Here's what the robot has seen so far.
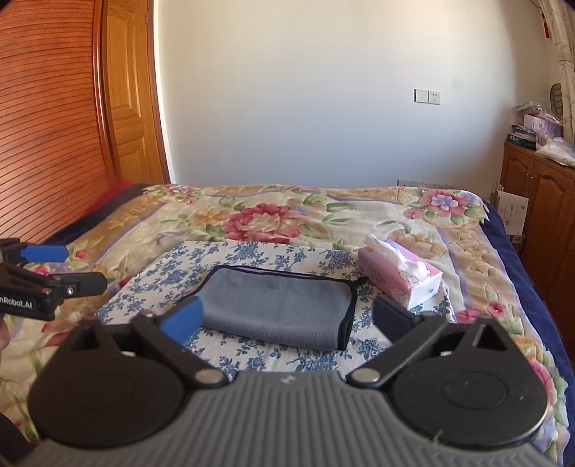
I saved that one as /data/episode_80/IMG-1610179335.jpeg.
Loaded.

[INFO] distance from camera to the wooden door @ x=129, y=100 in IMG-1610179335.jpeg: 5.0 feet.
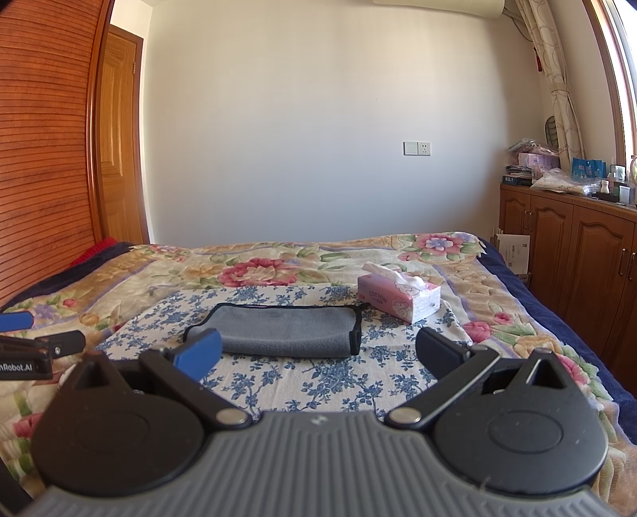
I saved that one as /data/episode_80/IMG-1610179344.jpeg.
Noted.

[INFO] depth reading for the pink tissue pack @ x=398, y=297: 1.8 feet.
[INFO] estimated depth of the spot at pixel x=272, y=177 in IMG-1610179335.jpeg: 6.2 feet.
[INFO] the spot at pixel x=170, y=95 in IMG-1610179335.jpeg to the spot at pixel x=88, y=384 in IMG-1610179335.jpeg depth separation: 5.7 feet.
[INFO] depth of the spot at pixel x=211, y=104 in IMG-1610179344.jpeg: 5.7 feet.
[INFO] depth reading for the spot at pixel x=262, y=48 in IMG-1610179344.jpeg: 5.3 feet.
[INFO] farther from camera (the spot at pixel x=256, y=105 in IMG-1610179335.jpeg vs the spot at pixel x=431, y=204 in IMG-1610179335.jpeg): The spot at pixel x=256, y=105 in IMG-1610179335.jpeg.
